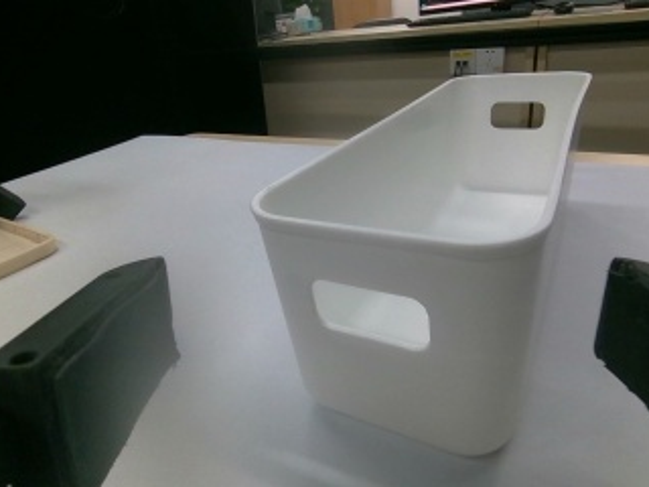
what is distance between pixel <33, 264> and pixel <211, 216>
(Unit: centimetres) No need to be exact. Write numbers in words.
fourteen centimetres

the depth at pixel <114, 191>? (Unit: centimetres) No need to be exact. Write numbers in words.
fifty centimetres

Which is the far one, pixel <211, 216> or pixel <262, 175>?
pixel <262, 175>

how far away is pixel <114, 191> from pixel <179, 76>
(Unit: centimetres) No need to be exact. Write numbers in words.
one hundred twenty-five centimetres

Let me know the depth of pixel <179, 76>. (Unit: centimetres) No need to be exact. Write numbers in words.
one hundred fifty-nine centimetres

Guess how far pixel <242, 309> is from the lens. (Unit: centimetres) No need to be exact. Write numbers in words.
twenty-seven centimetres

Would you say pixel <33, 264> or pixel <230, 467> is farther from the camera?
pixel <33, 264>

